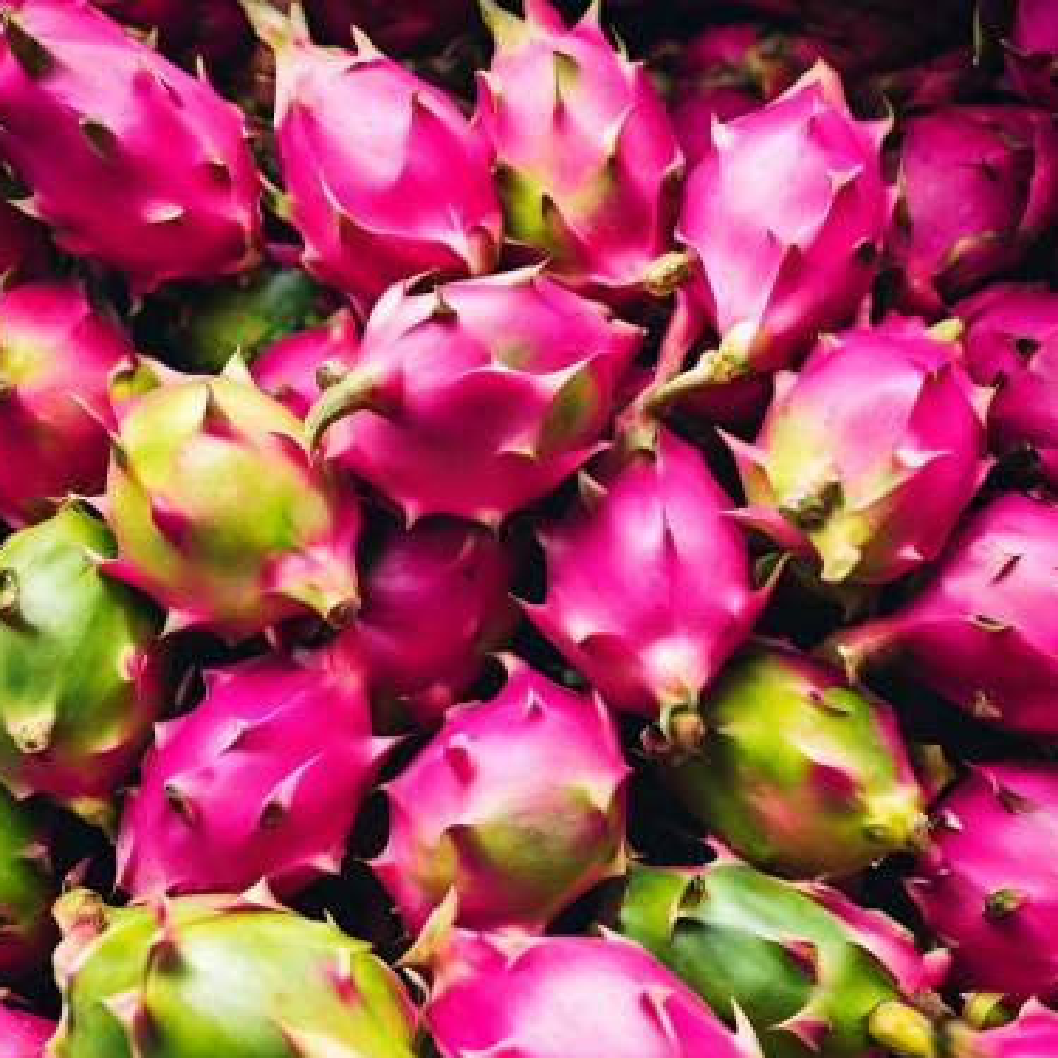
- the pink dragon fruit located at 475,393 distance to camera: 27.7 inches
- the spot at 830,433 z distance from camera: 28.2 inches
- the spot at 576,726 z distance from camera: 28.0 inches
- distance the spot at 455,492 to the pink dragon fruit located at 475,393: 1.3 inches
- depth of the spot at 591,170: 29.5 inches
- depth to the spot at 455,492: 28.3 inches
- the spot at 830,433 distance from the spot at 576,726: 4.6 inches
